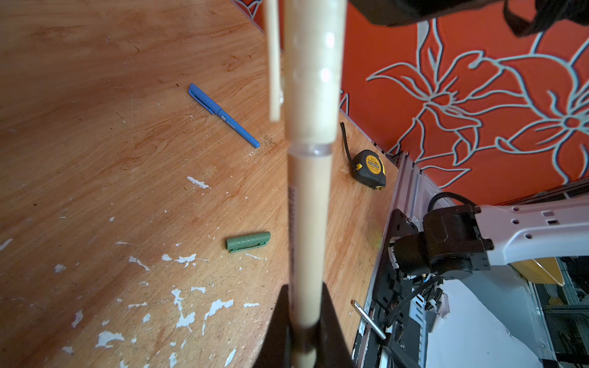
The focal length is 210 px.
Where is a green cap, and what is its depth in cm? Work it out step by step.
Position in the image: (254, 240)
Edges: (226, 245), (269, 238)
Apparent size = √((269 − 226)² + (245 − 238)²) = 44 px
Physical size ≈ 5.5 cm
Depth = focal length × physical size / apparent size = 210 × 5.5 / 44 = 26.2 cm
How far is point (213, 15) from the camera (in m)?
0.447
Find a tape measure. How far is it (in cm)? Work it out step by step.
Position in the image: (367, 164)
Edges: (348, 160), (373, 151)
Apparent size = √((373 − 348)² + (160 − 151)²) = 27 px
Physical size ≈ 5.4 cm
Depth = focal length × physical size / apparent size = 210 × 5.4 / 27 = 42.0 cm
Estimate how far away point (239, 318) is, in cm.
23.1
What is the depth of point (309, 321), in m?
0.069
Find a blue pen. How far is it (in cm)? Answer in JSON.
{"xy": [195, 91], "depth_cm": 32.4}
